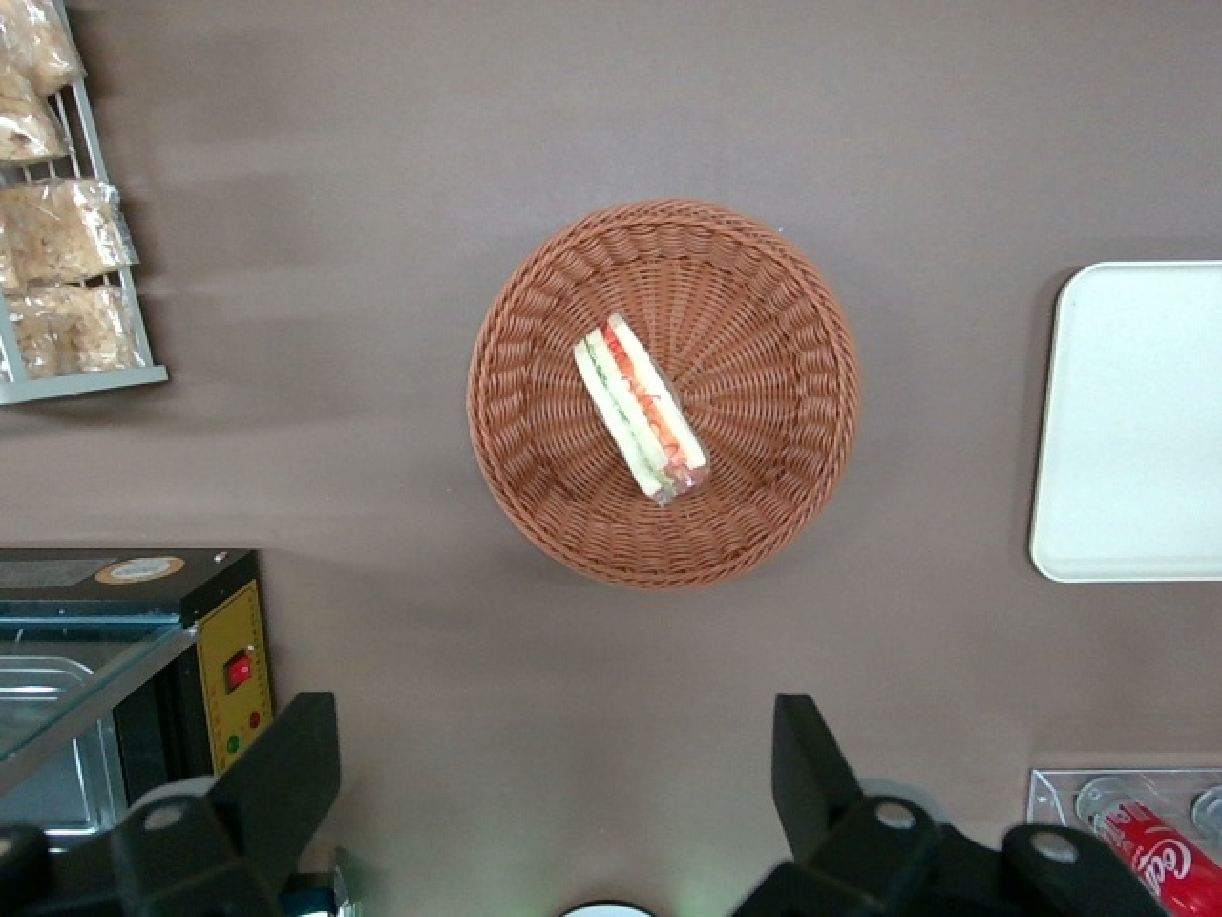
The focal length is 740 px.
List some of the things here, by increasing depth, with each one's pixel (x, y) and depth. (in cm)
1. black toaster oven: [126, 673], 46.0 cm
2. wrapped sandwich: [634, 402], 52.1 cm
3. metal baking tray: [77, 793], 53.9 cm
4. bagged bread: [37, 331], 53.9 cm
5. bagged bread: [71, 230], 54.2 cm
6. bagged bread: [94, 329], 55.6 cm
7. gray wire rack: [71, 104], 56.0 cm
8. brown wicker basket: [758, 352], 58.6 cm
9. red soda can: [1182, 879], 58.8 cm
10. white tray: [1129, 484], 61.9 cm

